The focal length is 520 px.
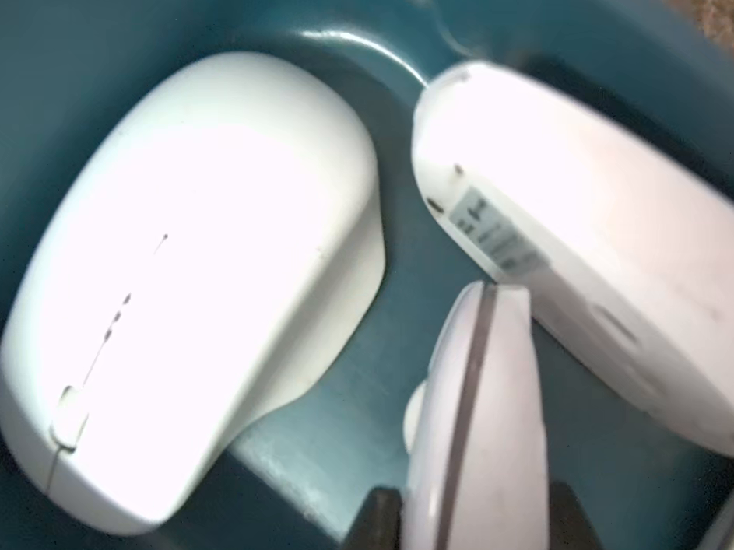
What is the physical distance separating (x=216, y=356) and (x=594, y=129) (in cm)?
8.7

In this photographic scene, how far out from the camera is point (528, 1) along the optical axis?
84mm

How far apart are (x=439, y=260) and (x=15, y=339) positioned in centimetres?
9.6

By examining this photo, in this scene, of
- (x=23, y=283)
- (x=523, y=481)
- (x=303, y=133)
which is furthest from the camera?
(x=23, y=283)

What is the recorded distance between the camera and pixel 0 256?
0.127 m

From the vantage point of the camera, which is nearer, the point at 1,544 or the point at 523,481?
the point at 523,481

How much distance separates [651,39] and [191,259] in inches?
3.72

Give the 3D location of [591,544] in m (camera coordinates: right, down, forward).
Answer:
(0.033, 0.037, 0.076)

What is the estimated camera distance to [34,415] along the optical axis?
0.427ft

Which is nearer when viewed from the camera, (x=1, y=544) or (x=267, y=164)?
(x=267, y=164)

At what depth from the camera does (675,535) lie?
13.4 cm

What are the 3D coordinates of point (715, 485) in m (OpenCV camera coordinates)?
(0.093, 0.053, 0.131)

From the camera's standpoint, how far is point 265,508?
150mm

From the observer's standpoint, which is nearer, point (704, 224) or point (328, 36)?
point (704, 224)

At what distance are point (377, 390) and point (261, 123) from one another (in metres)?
0.071

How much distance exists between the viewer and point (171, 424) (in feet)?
0.405

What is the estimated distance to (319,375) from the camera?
14.1cm

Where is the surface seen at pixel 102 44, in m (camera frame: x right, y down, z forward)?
(-0.050, -0.042, 0.109)

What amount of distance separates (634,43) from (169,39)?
97 millimetres

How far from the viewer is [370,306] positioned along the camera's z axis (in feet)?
0.469

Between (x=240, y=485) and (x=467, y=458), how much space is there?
9.8 cm

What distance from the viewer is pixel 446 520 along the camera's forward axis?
68 millimetres

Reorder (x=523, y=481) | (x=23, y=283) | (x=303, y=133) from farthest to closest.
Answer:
1. (x=23, y=283)
2. (x=303, y=133)
3. (x=523, y=481)
